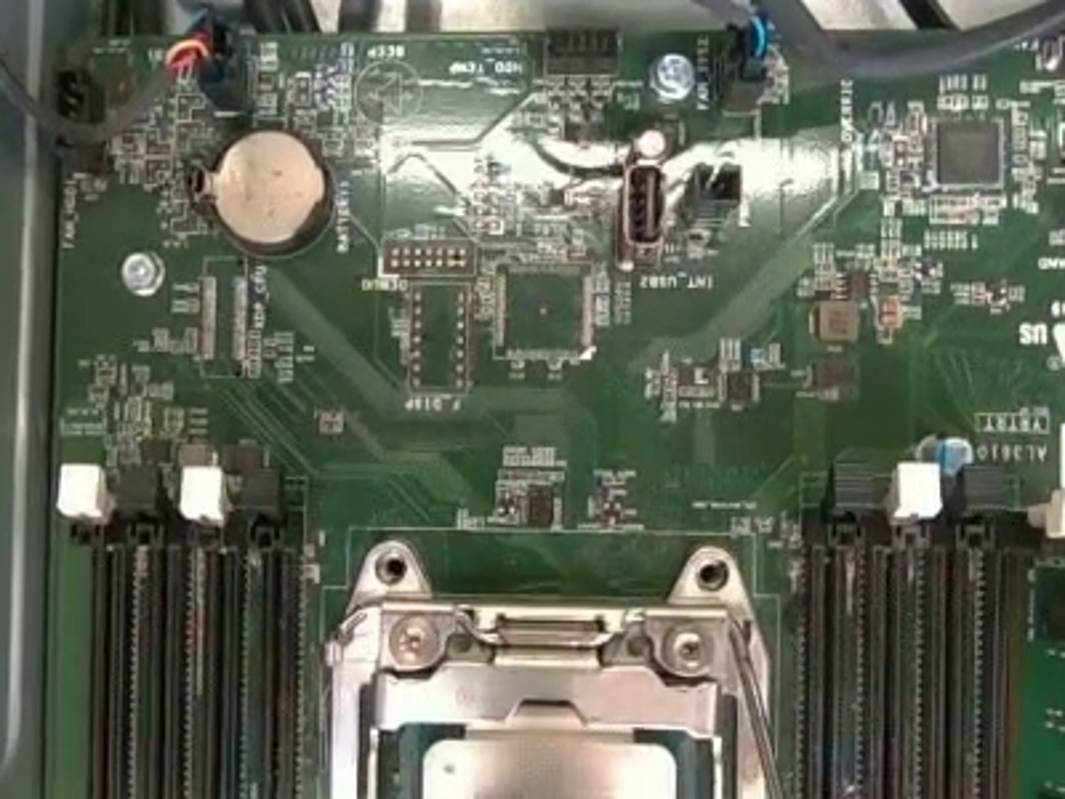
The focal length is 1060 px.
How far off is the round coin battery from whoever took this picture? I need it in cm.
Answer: The camera is separated from the round coin battery by 18.4 centimeters.
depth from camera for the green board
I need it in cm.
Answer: Along the camera's viewing axis, the green board is 18.7 centimeters out.
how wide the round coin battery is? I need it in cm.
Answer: A gripper closing on the round coin battery needs an opening of about 2.2 centimeters.
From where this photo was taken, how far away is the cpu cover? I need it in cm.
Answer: From the look of it, the cpu cover is 17.8 centimeters from the camera.
